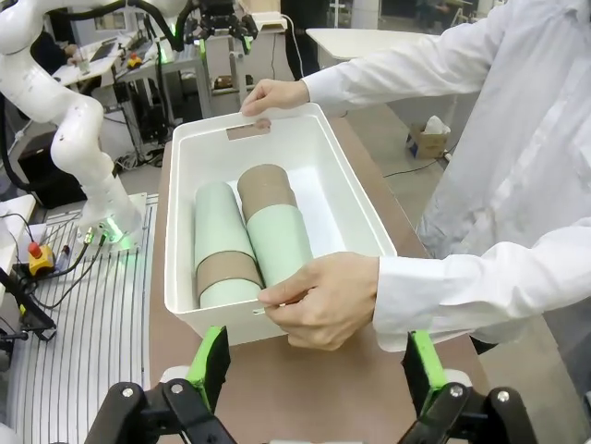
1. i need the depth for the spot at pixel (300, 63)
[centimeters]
229.2 cm.
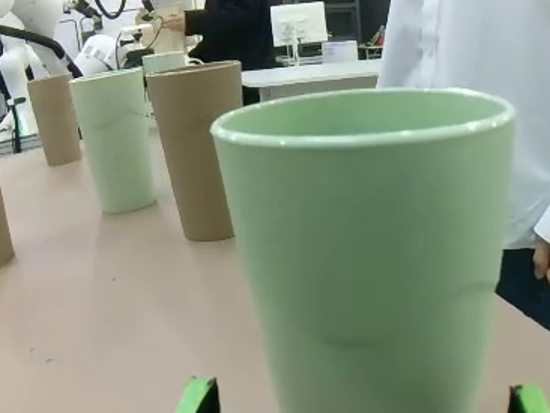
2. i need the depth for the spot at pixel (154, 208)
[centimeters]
62.6 cm.
